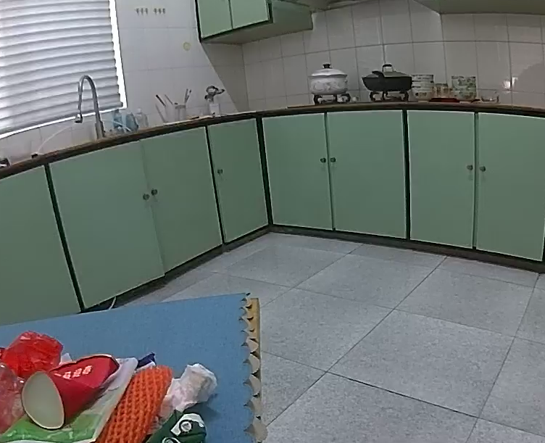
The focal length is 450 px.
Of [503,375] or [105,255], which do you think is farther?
[105,255]

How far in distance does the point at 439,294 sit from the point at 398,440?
0.913 meters

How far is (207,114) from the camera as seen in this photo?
10.184 ft

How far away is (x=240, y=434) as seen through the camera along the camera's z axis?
0.376 m

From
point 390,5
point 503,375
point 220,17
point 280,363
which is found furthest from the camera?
point 220,17

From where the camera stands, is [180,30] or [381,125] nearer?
[381,125]

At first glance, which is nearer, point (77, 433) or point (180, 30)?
point (77, 433)

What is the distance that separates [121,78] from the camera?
100.82 inches

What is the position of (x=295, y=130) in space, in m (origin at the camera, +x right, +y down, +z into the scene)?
(0.129, -0.546, 2.608)

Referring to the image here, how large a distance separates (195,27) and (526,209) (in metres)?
2.435

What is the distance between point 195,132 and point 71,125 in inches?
27.38

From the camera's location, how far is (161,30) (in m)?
2.750

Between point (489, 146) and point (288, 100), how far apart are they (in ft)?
5.416

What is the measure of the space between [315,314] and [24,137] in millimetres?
1739

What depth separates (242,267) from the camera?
2.366 m

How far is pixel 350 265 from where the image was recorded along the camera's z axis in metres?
2.210

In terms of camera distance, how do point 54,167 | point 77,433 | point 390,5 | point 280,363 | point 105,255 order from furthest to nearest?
point 390,5 → point 105,255 → point 54,167 → point 280,363 → point 77,433

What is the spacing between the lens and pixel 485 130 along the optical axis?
1.915 metres

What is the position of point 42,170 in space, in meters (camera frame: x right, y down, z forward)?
(-0.965, -0.263, 1.716)

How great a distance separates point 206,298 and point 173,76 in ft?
8.204

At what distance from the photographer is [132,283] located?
2109 millimetres

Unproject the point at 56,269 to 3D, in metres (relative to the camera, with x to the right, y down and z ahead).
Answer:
(-0.946, 0.166, 1.787)

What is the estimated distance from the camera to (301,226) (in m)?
2.774
